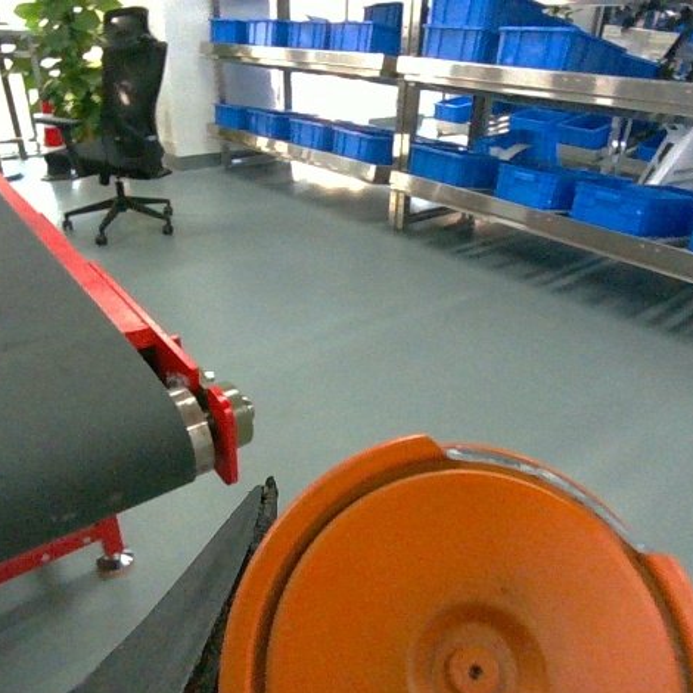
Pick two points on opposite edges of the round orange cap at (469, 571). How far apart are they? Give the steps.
True span: about 5.3 cm
Opposite edges: (245, 571), (683, 571)
Apparent span = 683 - 245 = 438 px
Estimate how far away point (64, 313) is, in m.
0.651
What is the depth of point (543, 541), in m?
0.065
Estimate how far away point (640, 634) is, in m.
0.067
